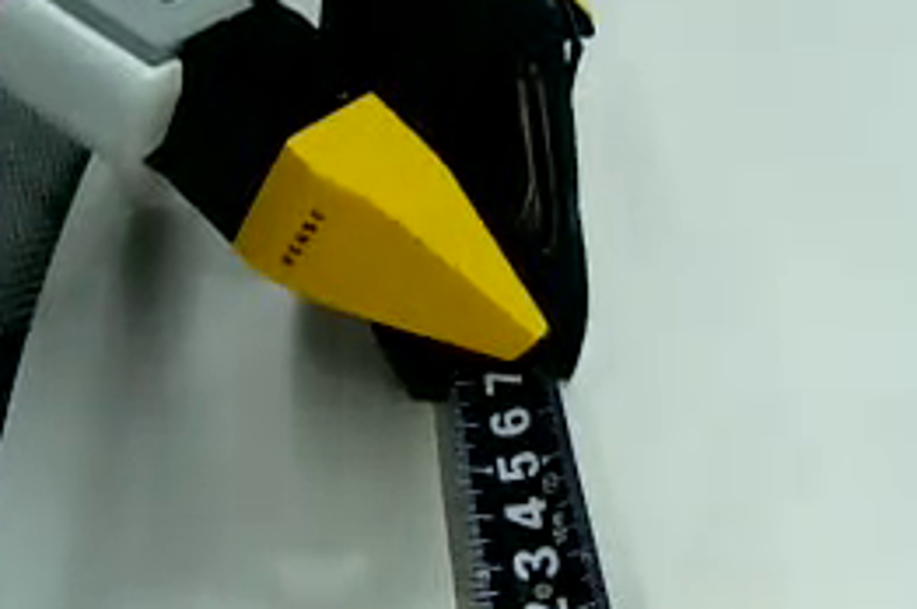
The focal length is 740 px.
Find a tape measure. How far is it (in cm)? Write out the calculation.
Location: (530, 575)
Edge pixels: (460, 571), (593, 539)
Size in pixels = √((593 − 460)² + (571 − 539)²) = 137 px
Actual size ≈ 2.4 cm
Depth = focal length × actual size / size in pixels = 740 × 2.4 / 137 = 13.0 cm
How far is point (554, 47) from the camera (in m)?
0.122
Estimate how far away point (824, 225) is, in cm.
18.4
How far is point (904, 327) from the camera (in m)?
0.163
